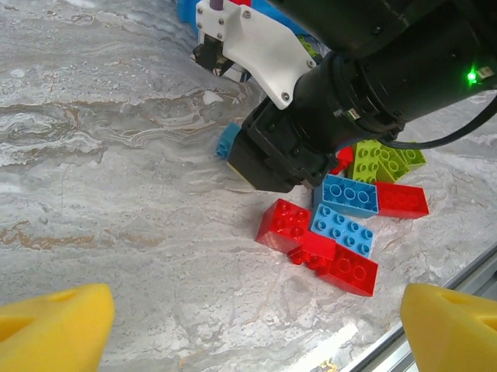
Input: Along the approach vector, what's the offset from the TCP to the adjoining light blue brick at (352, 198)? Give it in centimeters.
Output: 20.5 cm
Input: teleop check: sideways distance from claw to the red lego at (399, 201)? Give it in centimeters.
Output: right: 15.4 cm
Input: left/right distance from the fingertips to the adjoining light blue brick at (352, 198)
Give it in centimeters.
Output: right: 9.8 cm
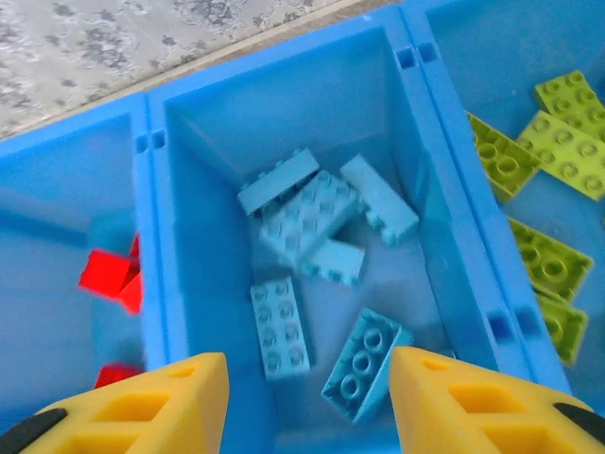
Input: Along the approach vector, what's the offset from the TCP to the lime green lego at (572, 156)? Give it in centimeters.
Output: 17.1 cm
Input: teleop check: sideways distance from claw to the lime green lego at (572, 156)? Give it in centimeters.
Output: right: 17.9 cm
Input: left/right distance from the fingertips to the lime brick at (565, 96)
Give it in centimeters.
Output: right: 18.7 cm
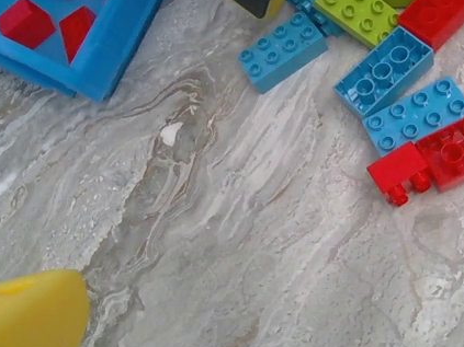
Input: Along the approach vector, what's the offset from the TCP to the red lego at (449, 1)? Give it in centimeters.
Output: 23.3 cm
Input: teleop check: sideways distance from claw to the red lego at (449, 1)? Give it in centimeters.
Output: right: 10.2 cm
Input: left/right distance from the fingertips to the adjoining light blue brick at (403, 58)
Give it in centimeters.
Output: right: 7.2 cm
